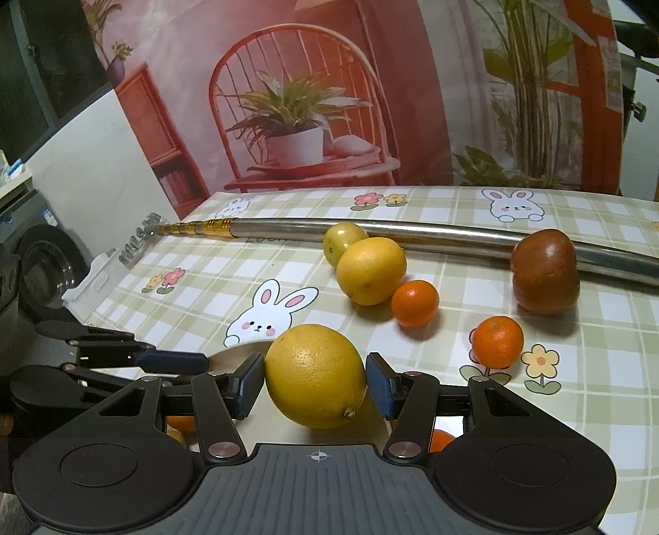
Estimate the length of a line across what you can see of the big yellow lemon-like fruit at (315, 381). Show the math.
Real size ~ 4.9 cm
Edges: (313, 323), (318, 429)
Apparent size = sqrt((318 - 313)**2 + (429 - 323)**2) = 106 px
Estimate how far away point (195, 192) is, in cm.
83.6
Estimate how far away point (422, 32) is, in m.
0.369
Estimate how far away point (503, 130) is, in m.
0.438
